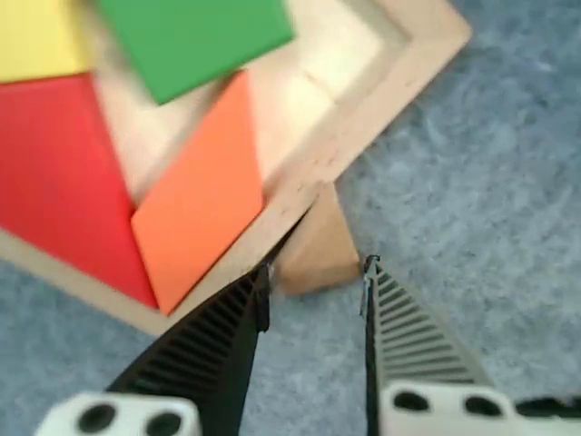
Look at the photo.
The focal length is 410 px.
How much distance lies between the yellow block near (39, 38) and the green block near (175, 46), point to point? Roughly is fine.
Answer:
1 in.
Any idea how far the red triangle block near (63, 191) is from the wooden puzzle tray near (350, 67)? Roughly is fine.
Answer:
3 in.
